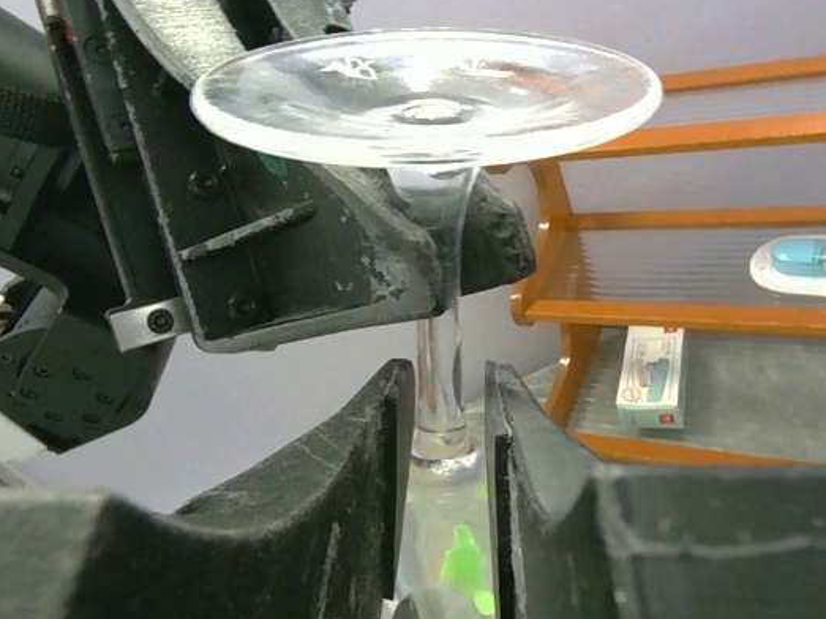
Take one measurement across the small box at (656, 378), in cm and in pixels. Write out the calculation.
Actual size ≈ 5.6 cm
Edges: (619, 378), (681, 378)
Size in pixels = 681 - 619 = 62 px
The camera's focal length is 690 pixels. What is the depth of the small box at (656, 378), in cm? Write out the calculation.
Depth = focal length * actual size / size in pixels = 690 * 5.6 / 62 = 62.3 cm
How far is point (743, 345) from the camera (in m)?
0.686
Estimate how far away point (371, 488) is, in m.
0.092
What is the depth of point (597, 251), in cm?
65.4
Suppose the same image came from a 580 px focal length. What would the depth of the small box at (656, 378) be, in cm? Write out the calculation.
Depth = focal length * actual size / size in pixels = 580 * 5.6 / 62 = 52.4 cm
